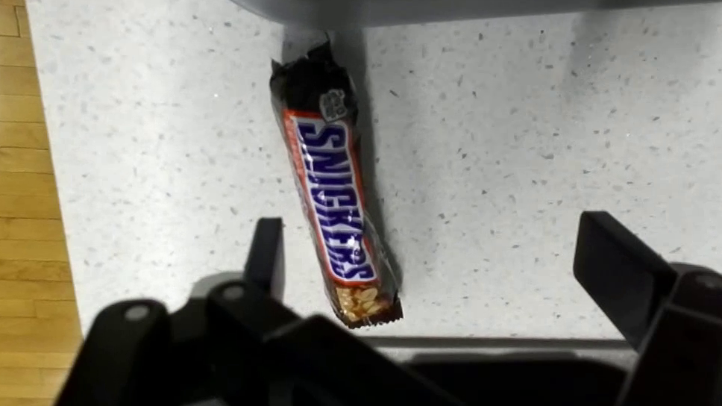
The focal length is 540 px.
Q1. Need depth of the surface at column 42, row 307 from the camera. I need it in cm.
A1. 135.0 centimetres.

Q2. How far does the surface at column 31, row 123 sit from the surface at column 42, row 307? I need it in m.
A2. 0.514 metres.

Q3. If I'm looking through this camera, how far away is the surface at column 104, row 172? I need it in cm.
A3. 22.0 centimetres.

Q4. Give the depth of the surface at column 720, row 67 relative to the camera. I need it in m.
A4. 0.229 metres.

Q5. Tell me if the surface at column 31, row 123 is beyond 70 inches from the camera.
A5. No.

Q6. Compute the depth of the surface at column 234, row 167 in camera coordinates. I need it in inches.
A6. 8.9 inches.

